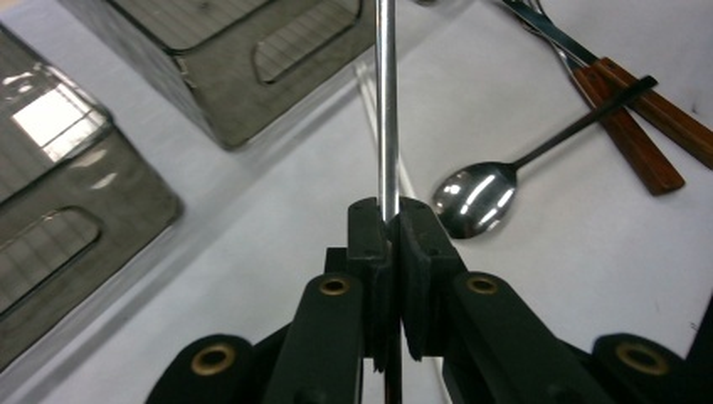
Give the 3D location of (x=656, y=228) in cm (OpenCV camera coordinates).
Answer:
(16.7, 1.4, 20.1)

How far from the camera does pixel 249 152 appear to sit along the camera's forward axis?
0.745 ft

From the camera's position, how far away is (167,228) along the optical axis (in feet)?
0.666

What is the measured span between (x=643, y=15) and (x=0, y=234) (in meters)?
0.415

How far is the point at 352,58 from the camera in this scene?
25.6 centimetres

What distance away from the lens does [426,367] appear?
0.170 meters

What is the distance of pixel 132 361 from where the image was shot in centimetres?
17.2

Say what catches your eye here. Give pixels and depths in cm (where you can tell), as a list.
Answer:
- spoon (473, 197): 19.9 cm
- chopstick (385, 108)

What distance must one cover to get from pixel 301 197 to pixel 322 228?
23 millimetres

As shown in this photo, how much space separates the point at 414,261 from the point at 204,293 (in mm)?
145

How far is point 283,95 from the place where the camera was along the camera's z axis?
224 mm

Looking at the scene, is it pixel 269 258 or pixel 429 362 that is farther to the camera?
pixel 269 258

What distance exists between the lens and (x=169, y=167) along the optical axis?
22.2 cm

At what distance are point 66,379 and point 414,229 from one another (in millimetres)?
185

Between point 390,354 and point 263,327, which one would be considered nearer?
point 390,354

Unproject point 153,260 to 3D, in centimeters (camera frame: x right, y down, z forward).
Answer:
(-10.9, 3.1, 19.5)

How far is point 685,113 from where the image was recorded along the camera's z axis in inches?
8.83

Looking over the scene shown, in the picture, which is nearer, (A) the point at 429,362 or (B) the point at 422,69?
(A) the point at 429,362
